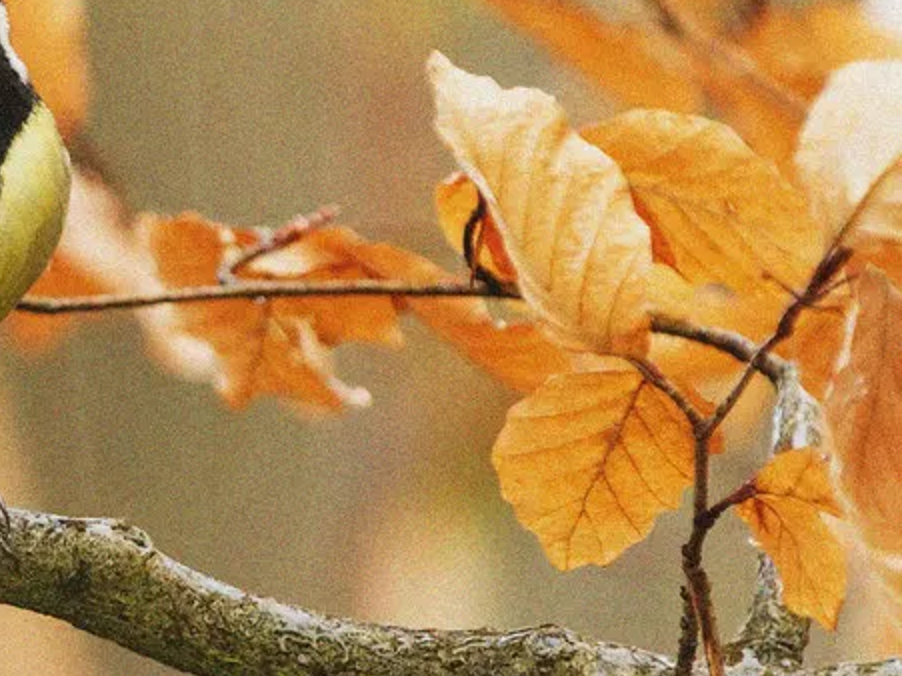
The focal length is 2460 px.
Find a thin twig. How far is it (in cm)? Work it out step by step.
Position in the image: (267, 295)
Edges: (19, 303), (511, 295)
Size in pixels = √((511 − 19)² + (303 − 295)²) = 492 px
Physical size ≈ 7.0 cm
Depth = focal length × physical size / size in pixels = 2460 × 7.0 / 492 = 35.0 cm
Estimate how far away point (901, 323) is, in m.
0.302
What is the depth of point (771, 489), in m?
0.322
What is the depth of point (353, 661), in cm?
36.0
